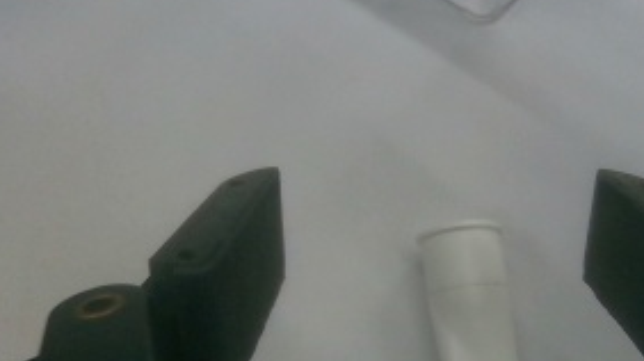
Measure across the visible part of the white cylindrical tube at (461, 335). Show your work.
True size ≈ 2.2 cm
Edges: (434, 340), (513, 328)
Size in pixels = sqrt((513 - 434)^2 + (340 - 328)^2) = 80 px
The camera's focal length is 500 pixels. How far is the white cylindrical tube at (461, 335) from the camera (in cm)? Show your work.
Distance from the camera = focal length * true size / size in pixels = 500 * 2.2 / 80 = 13.8 cm
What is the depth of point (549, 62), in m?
0.197
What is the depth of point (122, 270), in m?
0.174
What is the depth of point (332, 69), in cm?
20.3
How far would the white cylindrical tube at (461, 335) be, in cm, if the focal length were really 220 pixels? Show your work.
Distance from the camera = focal length * true size / size in pixels = 220 * 2.2 / 80 = 6.1 cm
